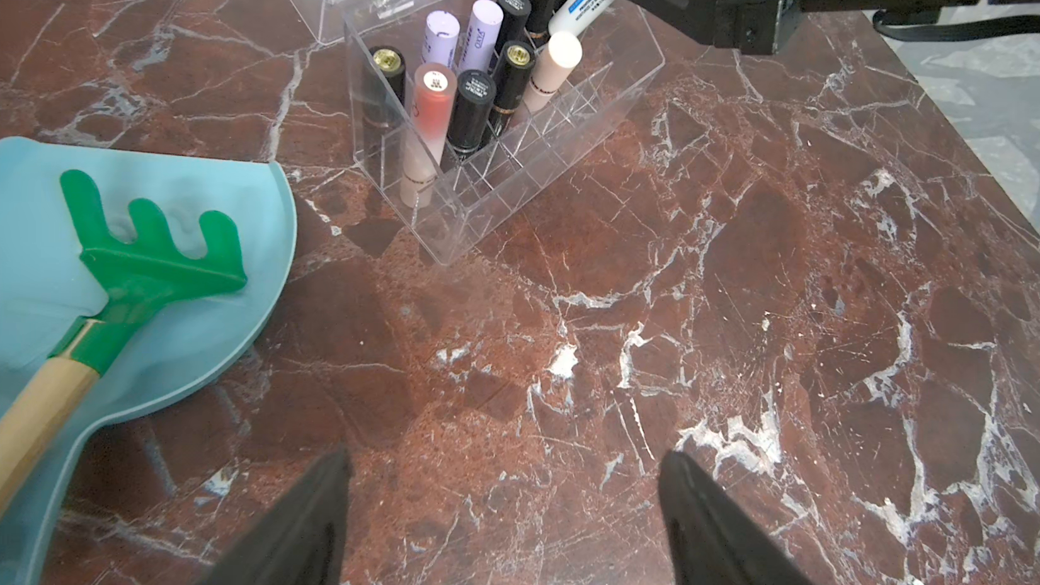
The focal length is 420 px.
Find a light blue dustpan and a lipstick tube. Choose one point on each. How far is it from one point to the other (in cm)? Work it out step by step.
Light blue dustpan: pixel (15, 275), depth ≈ 19.1 cm
Lipstick tube: pixel (435, 86), depth ≈ 18.4 cm
Offset in the image plane ≈ 20.6 cm
Depth offset = 19.1 − 18.4 = 0.7 cm
Straight-line distance = √(offset in the image plane² + depth offset²) = √(20.6² + 0.7²) = 20.6 cm
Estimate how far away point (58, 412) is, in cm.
15.1
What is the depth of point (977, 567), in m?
0.268
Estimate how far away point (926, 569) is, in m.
0.257
